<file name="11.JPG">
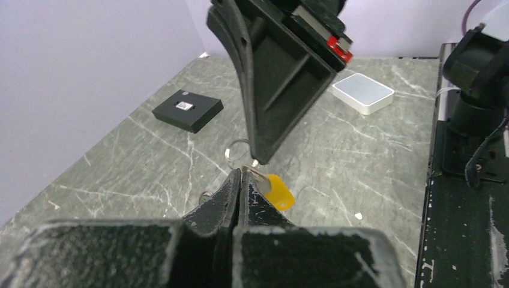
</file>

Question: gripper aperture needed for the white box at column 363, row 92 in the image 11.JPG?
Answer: 4in

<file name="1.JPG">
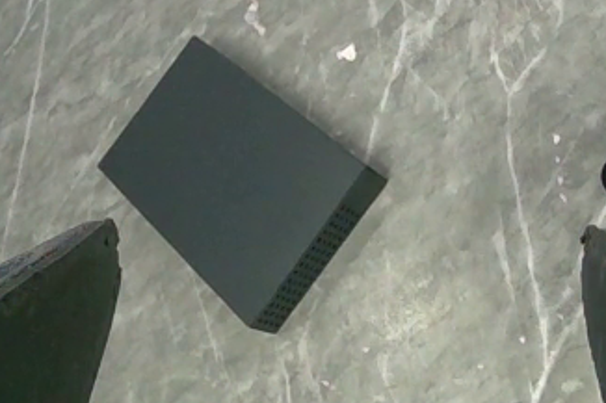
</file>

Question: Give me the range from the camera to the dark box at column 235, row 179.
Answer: 17in

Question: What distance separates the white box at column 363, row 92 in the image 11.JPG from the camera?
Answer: 20in

